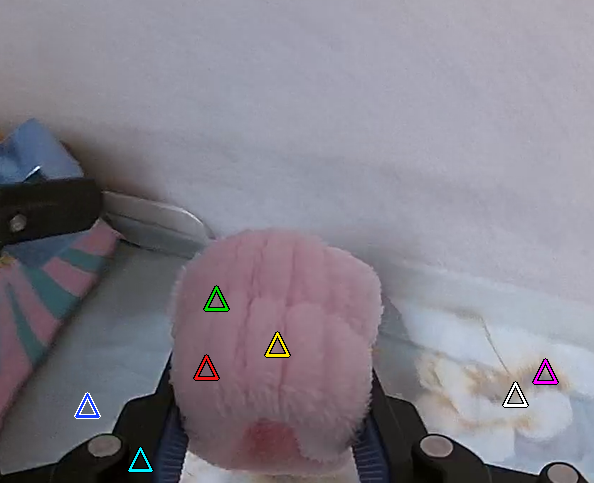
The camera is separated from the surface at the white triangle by 0.24 metres.
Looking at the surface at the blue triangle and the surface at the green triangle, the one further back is the surface at the blue triangle.
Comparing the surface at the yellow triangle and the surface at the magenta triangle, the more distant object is the surface at the magenta triangle.
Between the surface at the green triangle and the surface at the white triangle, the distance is 0.23 metres.
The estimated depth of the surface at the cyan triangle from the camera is 0.07 metres.
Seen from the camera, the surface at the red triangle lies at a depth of 0.09 metres.
